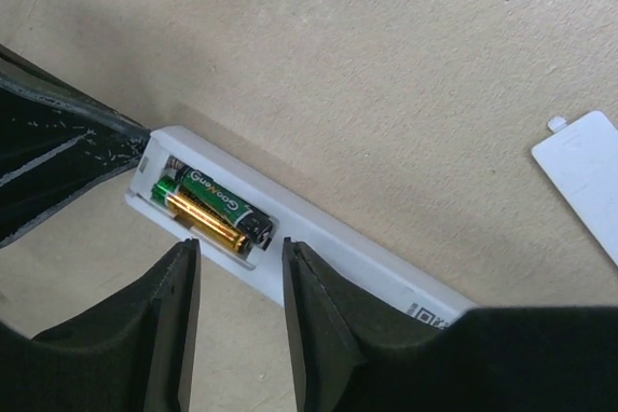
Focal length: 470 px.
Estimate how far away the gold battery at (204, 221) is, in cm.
18.4
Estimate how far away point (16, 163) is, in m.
0.152
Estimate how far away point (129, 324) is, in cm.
7.7
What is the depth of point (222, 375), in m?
0.214
